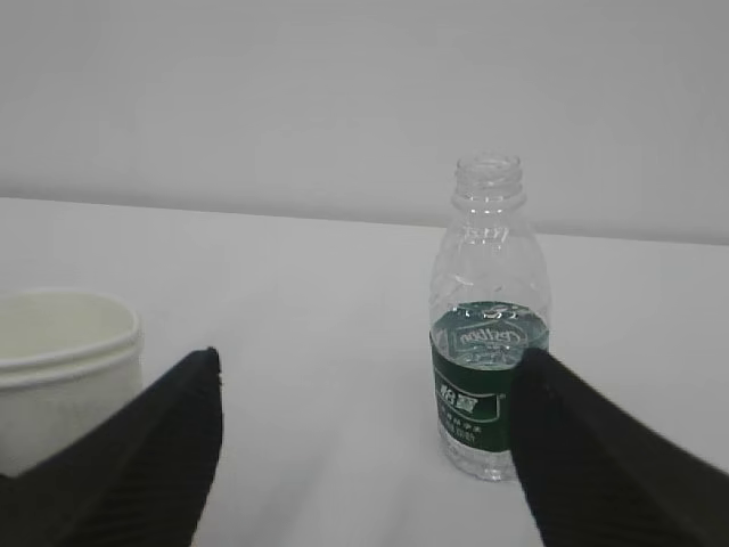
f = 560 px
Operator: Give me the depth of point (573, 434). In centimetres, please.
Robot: It's about 8.9 centimetres away.
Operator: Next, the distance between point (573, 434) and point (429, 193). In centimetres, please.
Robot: Estimated: 47.6 centimetres.
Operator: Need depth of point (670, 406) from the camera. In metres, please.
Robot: It's about 0.326 metres away.
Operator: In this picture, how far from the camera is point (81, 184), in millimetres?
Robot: Around 702 millimetres.
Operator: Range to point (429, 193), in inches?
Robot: Somewhere near 21.9 inches.
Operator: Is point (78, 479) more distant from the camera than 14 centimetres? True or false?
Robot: false
